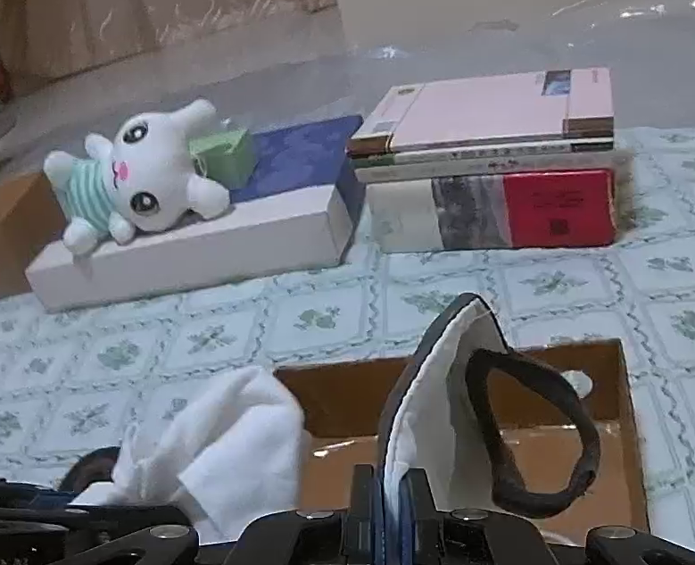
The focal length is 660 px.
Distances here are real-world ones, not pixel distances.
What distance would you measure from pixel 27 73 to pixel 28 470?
2.207 m

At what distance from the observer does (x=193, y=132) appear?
2.156ft

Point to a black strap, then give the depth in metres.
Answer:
(530, 421), 0.396 metres

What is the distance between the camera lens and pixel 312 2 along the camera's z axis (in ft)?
6.481

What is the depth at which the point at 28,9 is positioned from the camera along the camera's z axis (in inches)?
82.78

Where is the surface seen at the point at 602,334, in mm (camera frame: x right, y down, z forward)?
(181, 36, 452)

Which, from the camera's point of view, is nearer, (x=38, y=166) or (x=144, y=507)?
(x=144, y=507)

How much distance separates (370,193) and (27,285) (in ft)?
1.494

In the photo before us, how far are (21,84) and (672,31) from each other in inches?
87.26

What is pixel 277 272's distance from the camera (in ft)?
2.092

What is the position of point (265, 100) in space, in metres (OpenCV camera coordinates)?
(-0.149, -0.327, 1.167)

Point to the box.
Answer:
[558,470]

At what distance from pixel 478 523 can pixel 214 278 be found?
574 millimetres

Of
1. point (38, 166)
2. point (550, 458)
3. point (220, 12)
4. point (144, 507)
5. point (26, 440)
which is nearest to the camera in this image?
point (144, 507)

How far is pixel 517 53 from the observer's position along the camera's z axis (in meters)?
1.079

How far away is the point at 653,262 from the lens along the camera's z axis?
20.03 inches

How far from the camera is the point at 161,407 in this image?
0.519 metres

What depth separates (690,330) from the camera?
1.424 ft

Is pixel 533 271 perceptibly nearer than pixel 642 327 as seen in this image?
No
